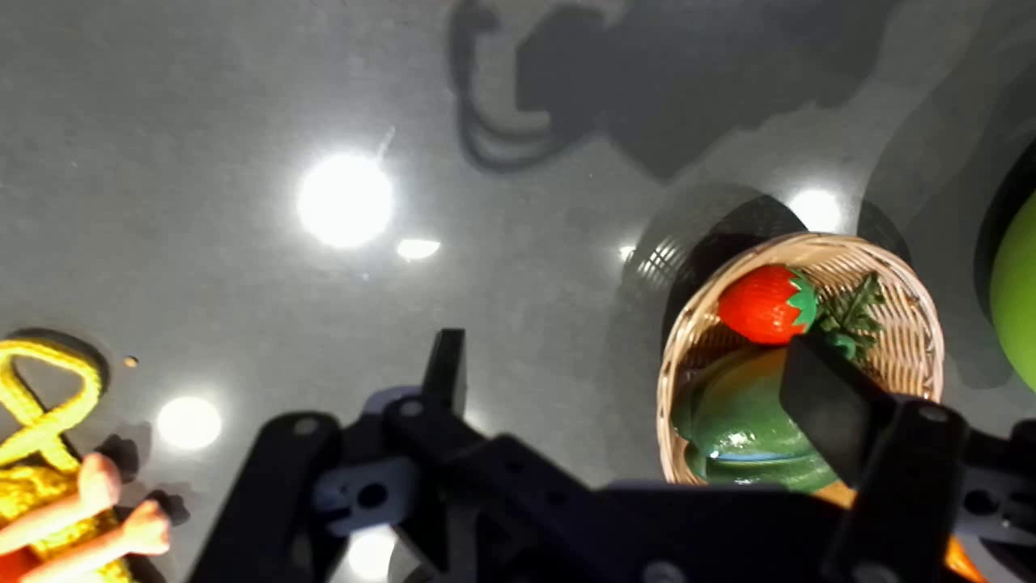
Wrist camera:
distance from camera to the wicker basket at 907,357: 33.4 cm.
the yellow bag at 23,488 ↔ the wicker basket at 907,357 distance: 51.2 cm.
